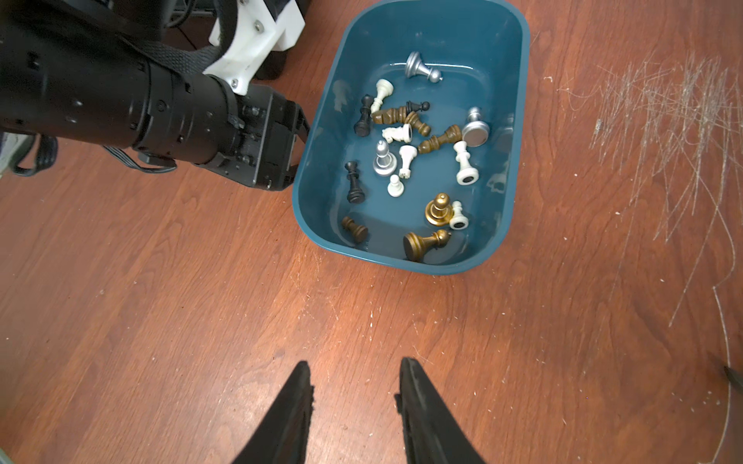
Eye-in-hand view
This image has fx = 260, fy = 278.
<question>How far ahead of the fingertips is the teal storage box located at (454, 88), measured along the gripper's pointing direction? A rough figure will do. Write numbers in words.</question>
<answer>twenty-six centimetres</answer>
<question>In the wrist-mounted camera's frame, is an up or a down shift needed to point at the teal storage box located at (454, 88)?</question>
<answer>up</answer>
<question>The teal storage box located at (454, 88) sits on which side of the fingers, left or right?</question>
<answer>right</answer>
